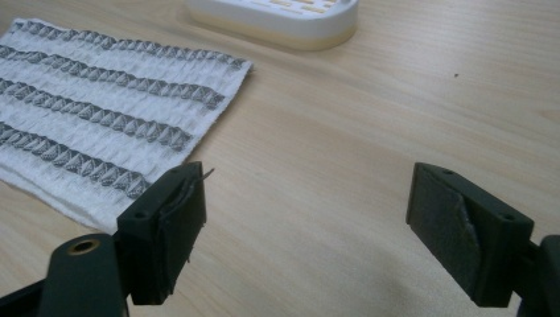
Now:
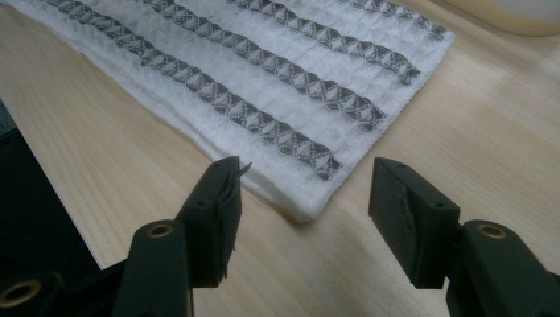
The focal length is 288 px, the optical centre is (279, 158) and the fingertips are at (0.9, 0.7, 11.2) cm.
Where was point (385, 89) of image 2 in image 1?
[192, 116]
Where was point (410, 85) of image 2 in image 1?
[216, 108]
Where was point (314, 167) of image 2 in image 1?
[127, 190]
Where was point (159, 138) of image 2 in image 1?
[11, 201]
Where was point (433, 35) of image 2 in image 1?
[234, 66]
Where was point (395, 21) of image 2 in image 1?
[205, 63]
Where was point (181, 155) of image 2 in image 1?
[28, 210]
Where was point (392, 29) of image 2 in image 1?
[203, 70]
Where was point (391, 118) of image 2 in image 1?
[198, 137]
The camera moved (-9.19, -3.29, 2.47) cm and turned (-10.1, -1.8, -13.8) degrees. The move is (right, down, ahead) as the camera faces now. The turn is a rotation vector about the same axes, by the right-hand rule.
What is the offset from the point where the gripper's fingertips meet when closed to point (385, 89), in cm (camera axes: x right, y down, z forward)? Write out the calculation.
Match in image 1: (192, 116)
Lens distortion: small
Corrected for the turn = (192, 116) rotated by (10.1, 1.8, 13.8) degrees = (217, 44)
Shift in x = 217 − 385 = -168 px
Pixels from centre = 217 − 279 = -62 px
Depth = (focal length × move right − pixels from centre × move ahead) / shift = (288 × (-9.19) − (-62) × 2.47) / (-168) = (-2646.72 − (-153.14)) / (-168) = -2493.58 / (-168) = 14.8 cm
Right of the camera = (x − centre x) × depth / focal length = (385 − 279) × 14.8 / 288 = 5.4 cm
Down from the camera = (y − centre y) × depth / focal length = (89 − 158) × 14.8 / 288 = -3.5 cm
From the fingertips = (right, down, depth) − fingertips = (5.4, -3.5, 14.8) − (0.9, 0.7, 11.2) = (4.5, -4.2, 3.6) cm
Would the fingertips close on that exact spot? no
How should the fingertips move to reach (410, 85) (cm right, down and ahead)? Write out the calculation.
Match in image 1: (216, 108)
Lens distortion: small
Corrected for the turn = (216, 108) rotated by (10.1, 1.8, 13.8) degrees = (243, 41)
Shift in x = 243 − 410 = -167 px
Pixels from centre = 243 − 279 = -36 px
Depth = (focal length × move right − pixels from centre × move ahead) / shift = (288 × (-9.19) − (-36) × 2.47) / (-167) = (-2646.72 − (-88.92)) / (-167) = -2557.8 / (-167) = 15.3 cm
Right of the camera = (x − centre x) × depth / focal length = (410 − 279) × 15.3 / 288 = 7.0 cm
Down from the camera = (y − centre y) × depth / focal length = (85 − 158) × 15.3 / 288 = -3.9 cm
From the fingertips = (right, down, depth) − fingertips = (7.0, -3.9, 15.3) − (0.9, 0.7, 11.2) = (6.1, -4.6, 4.1) cm
Would the fingertips close on that exact spot? no
